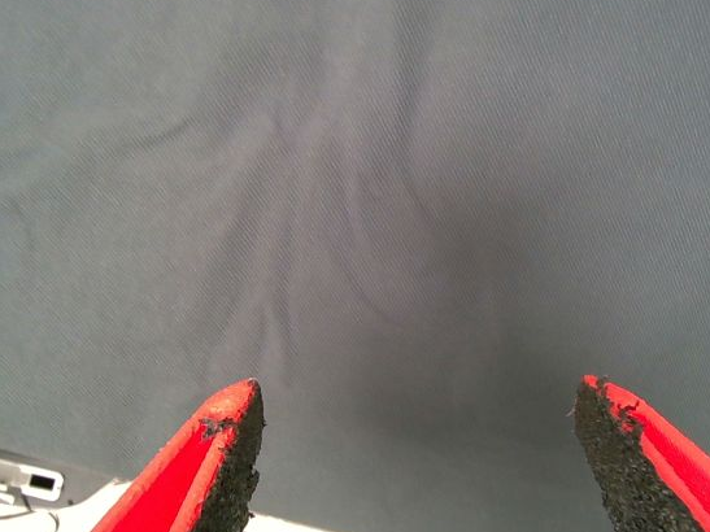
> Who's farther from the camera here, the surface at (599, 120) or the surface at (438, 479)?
the surface at (438, 479)
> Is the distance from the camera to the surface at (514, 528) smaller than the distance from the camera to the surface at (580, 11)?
no
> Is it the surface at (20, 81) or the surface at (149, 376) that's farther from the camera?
the surface at (149, 376)
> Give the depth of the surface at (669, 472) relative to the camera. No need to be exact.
69 millimeters
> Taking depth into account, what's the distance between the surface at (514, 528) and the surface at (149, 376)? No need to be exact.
164 millimeters
